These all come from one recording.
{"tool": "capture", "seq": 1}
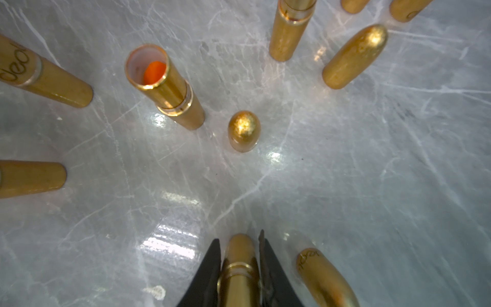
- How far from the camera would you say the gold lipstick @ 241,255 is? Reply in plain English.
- 0.085 m or so.
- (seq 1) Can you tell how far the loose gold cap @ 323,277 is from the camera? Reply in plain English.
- Roughly 0.088 m from the viewpoint.
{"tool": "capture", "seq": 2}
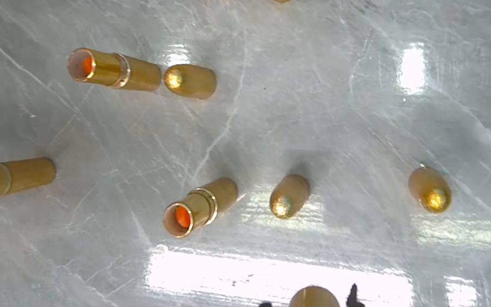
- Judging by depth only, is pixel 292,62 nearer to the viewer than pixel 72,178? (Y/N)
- Y.
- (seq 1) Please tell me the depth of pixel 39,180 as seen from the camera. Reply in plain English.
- I'd estimate 0.101 m.
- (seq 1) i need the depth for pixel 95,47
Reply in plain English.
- About 0.126 m.
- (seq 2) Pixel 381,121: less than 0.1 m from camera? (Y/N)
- N.
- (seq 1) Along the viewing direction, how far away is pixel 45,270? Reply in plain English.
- Approximately 0.111 m.
